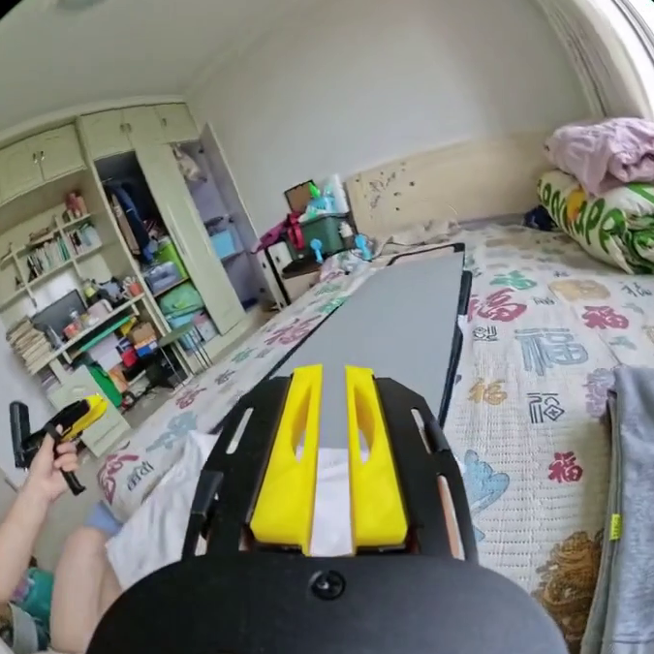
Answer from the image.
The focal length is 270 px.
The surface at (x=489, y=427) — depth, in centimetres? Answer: 44.4
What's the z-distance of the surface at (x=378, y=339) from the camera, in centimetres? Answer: 89.0
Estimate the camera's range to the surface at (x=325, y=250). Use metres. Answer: 2.866
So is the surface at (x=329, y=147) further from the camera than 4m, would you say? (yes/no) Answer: no
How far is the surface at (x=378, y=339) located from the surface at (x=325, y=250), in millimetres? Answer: 2157
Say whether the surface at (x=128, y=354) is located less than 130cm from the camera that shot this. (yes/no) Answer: no
